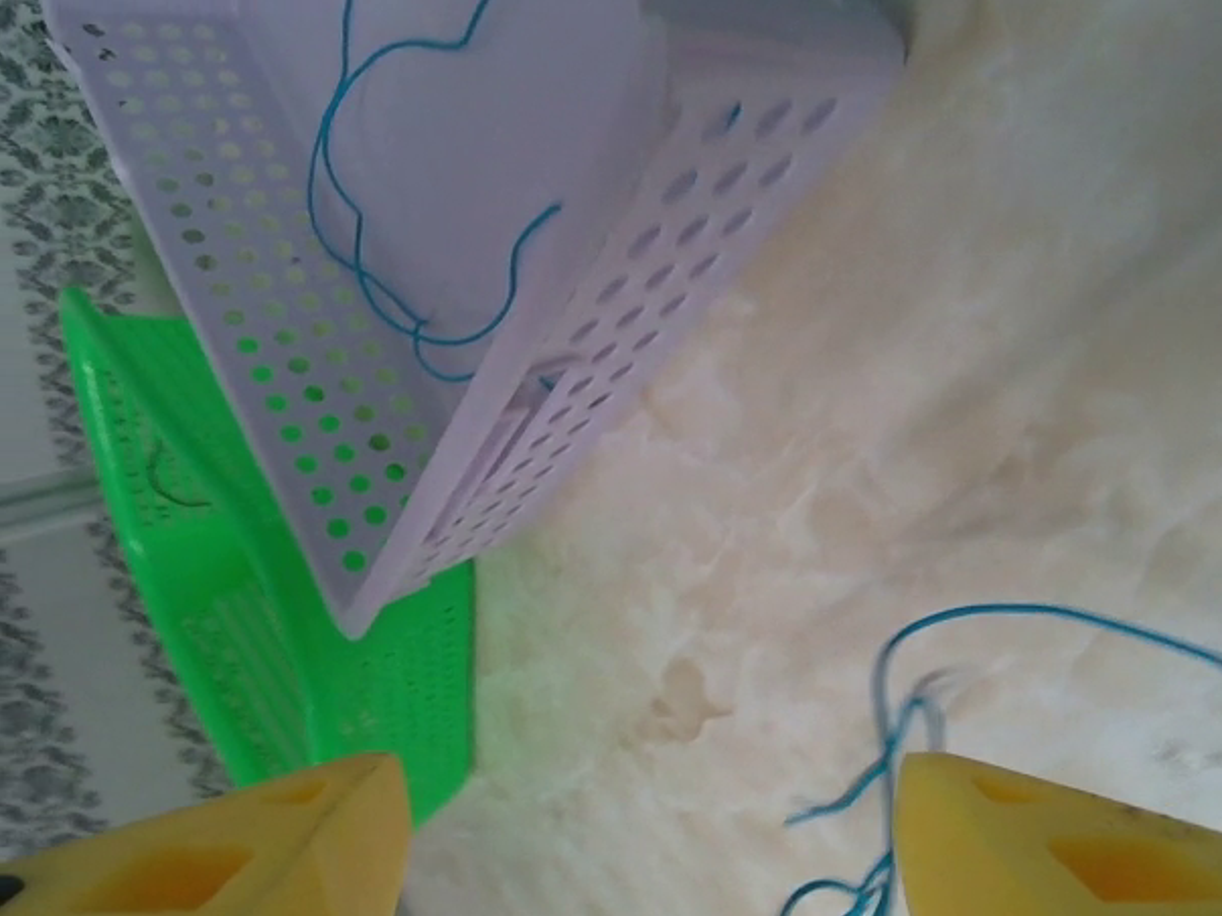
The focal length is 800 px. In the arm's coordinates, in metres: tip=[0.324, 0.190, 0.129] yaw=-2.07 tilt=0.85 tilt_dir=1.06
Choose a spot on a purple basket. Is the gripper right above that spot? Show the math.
Purple basket: pixel (667, 199)
Going straight down, the gripper lands at: (1079, 499)
Offset right in the picture ≈ -0.062 m
Offset up in the picture ≈ 0.057 m
Picture right, in the arm's axes = (cos(yaw), sin(yaw)) = (cos(-2.07), sin(-2.07)) = (-0.479, -0.878)
Picture up, in the arm's axes = (-sin(yaw), cos(yaw)) = (0.878, -0.479)
Move = offset right * picture right + offset up * picture up = -0.062 * (-0.479, -0.878) + 0.057 * (0.878, -0.479) = (0.080, 0.027) m
Target = tip + move = (0.324, 0.190) + (0.080, 0.027) = (0.404, 0.217) m
Distance to move = sqrt(0.080^2 + 0.027^2) = 0.084 m
Lined up (within 0.02 m)? 0.084 >= 0.02, so no
